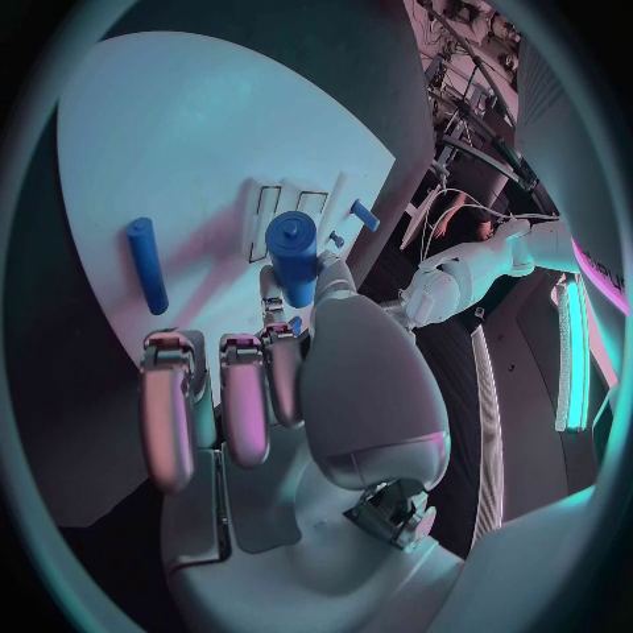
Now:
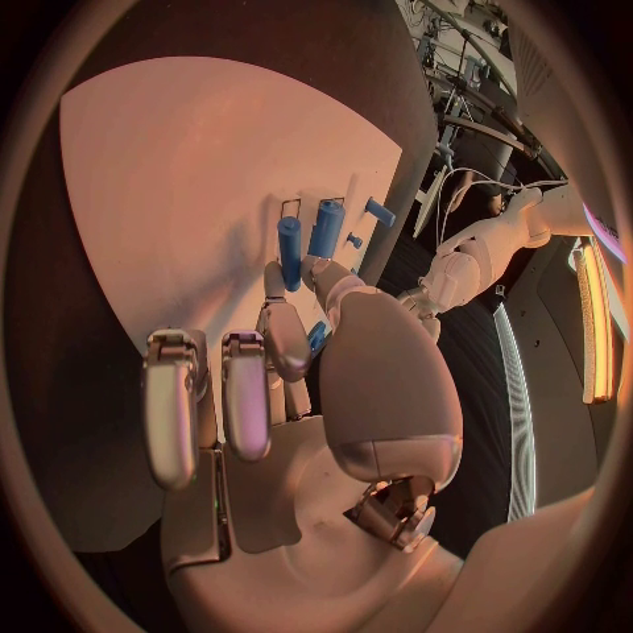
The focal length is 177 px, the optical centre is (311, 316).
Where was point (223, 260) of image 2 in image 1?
[198, 238]
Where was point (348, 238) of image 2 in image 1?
[331, 236]
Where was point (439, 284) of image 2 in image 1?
[417, 299]
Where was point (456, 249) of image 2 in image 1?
[439, 268]
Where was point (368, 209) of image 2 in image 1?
[354, 210]
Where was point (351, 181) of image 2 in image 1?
[338, 179]
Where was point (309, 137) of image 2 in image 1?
[298, 128]
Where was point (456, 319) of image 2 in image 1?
[435, 335]
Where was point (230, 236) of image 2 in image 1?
[207, 215]
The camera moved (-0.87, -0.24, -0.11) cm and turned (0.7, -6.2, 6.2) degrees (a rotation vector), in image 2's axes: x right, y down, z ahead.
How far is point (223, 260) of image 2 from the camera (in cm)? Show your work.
In image 1: (198, 238)
Lens distortion: too large to triangulate
Depth ≈ 11.1 cm
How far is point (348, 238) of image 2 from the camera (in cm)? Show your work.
In image 1: (331, 236)
Lens distortion: too large to triangulate
Depth ≈ 23.5 cm
